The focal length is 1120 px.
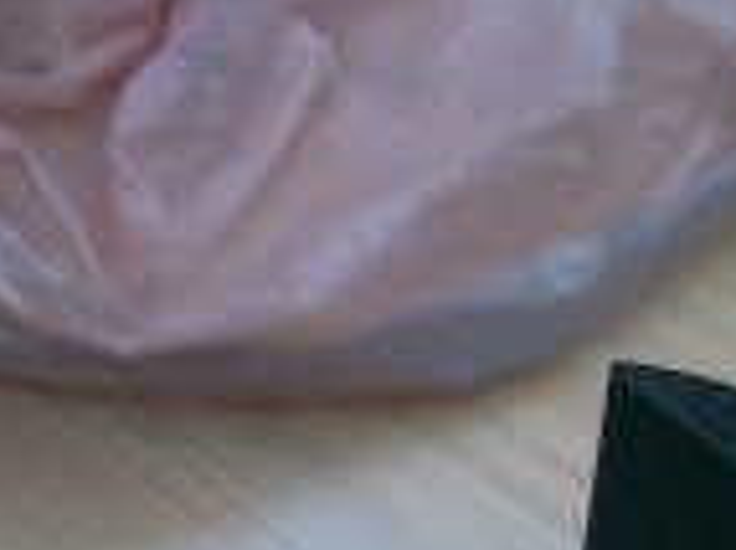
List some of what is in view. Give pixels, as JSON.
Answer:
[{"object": "pink bag", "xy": [254, 48]}]

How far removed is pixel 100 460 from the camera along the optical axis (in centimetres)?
20.2

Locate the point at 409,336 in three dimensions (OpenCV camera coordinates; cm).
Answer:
(0.7, 1.2, 21.6)

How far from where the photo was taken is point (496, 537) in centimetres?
21.0

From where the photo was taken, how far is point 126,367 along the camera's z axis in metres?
0.195

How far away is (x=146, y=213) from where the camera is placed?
0.201 metres

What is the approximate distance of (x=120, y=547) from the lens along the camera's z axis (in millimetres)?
192

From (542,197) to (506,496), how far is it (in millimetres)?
59

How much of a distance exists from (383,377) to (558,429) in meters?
0.036

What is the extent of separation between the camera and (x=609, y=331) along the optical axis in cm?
24.7

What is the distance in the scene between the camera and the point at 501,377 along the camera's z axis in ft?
0.764

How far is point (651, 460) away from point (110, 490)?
0.411 feet

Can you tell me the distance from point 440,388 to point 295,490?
37mm

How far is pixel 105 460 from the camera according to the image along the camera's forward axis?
7.95 inches

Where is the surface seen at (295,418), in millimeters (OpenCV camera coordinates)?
(-14, 28, 217)
